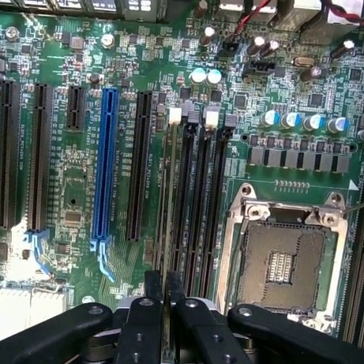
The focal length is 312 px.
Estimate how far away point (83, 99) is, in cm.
18.9
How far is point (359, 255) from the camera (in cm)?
19.7
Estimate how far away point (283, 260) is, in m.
0.198
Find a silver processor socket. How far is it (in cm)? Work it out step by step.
Position in the image: (284, 256)
Opposite edges: (223, 249), (342, 263)
Apparent span = √((342 − 223)² + (263 − 249)²) = 120 px
Actual span ≈ 7.8 cm
Depth = focal length × actual span / apparent span = 312 × 7.8 / 120 = 20.3 cm
